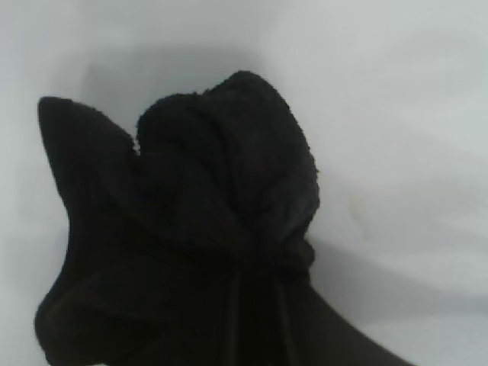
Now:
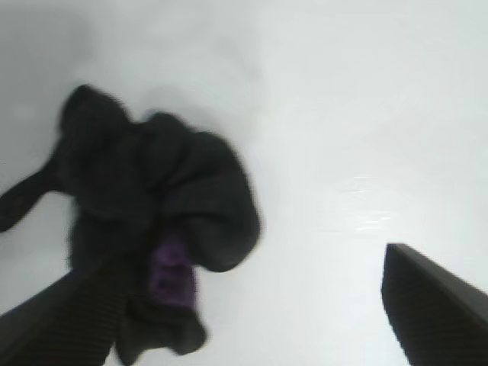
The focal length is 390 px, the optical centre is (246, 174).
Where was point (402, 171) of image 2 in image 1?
out of view
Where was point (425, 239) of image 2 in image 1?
out of view
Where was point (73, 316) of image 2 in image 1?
on the gripper
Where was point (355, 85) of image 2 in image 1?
out of view
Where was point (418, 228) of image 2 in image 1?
out of view
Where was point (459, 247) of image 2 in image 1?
out of view
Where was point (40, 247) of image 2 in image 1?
out of view
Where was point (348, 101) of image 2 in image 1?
out of view
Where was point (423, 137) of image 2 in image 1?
out of view
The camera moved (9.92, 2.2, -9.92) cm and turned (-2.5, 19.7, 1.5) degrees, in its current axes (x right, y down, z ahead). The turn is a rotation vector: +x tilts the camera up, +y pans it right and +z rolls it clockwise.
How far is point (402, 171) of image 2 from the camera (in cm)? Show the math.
Same point in image 1: out of view, so can't triangulate
Estimated depth: about 26.1 cm
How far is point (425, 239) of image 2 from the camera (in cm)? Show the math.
Same point in image 1: out of view, so can't triangulate
Estimated depth: about 26.3 cm
